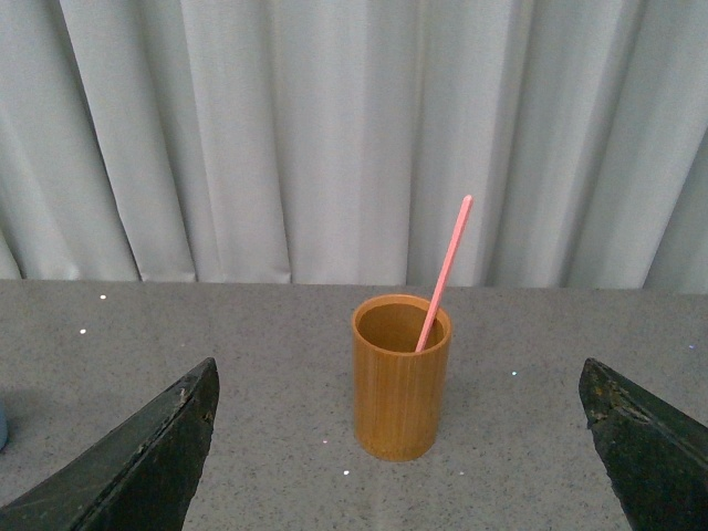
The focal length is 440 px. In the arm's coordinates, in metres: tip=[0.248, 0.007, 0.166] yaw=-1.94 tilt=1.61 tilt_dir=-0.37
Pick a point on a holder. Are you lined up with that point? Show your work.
Holder: at (401, 376)
Spot straight below the gripper: below the picture
Offset right in the picture: about 0.023 m
Offset up in the picture: about 0.188 m
Picture right, in the arm's axes = (cos(yaw), sin(yaw)) = (cos(-1.94), sin(-1.94)) = (-0.361, -0.933)
Picture up, in the arm's axes = (-sin(yaw), cos(yaw)) = (0.933, -0.361)
Move = offset right * picture right + offset up * picture up = 0.023 * (-0.361, -0.933) + 0.188 * (0.933, -0.361) = (0.167, -0.089) m
Target = tip + move = (0.248, 0.007) + (0.167, -0.089) = (0.415, -0.082) m
Distance to move = sqrt(0.167^2 + (-0.089)^2) = 0.189 m
Lined up (within 0.02 m)? 0.189 >= 0.02, so no
